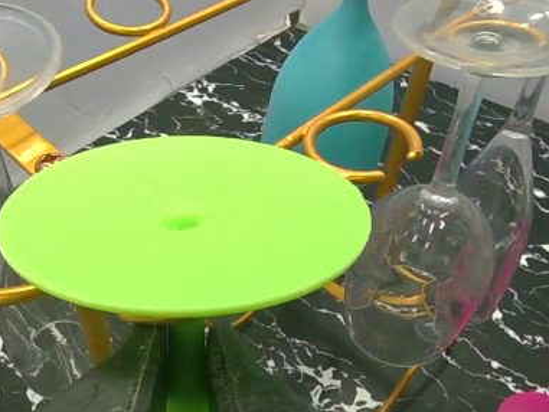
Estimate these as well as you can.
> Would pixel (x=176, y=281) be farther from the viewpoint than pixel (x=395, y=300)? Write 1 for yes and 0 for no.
0
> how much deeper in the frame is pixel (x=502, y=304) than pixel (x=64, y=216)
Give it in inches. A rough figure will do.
17 inches
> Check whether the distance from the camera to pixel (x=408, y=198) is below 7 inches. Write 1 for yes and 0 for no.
0
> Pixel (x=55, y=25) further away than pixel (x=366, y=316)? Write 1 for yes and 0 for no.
1
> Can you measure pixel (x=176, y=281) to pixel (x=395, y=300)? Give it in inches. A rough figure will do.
8 inches
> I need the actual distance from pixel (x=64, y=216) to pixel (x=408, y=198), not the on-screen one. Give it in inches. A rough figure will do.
8 inches
